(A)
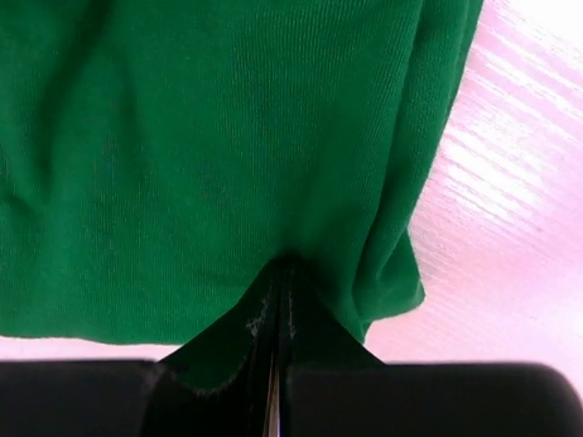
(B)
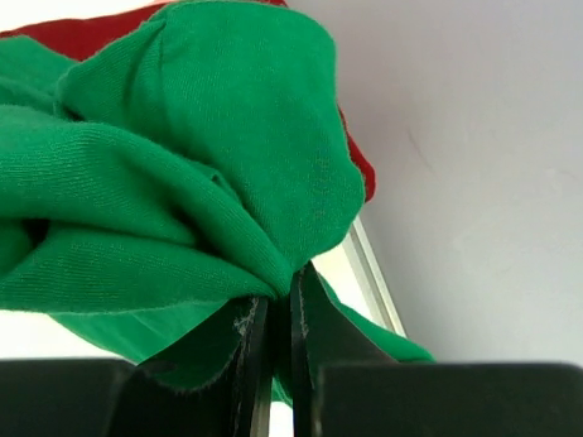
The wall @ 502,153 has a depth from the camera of 14.8 in.
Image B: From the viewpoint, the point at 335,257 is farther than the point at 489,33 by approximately 5.1 in.
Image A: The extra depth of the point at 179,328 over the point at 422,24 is 2.2 in.
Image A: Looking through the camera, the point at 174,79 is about 5.0 in away.
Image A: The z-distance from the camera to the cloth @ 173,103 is 5.1 in.
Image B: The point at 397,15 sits 16.1 in from the camera.
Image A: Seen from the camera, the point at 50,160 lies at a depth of 5.7 in.
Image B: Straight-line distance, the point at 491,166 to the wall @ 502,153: 0.6 in.
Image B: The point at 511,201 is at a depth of 15.1 in.
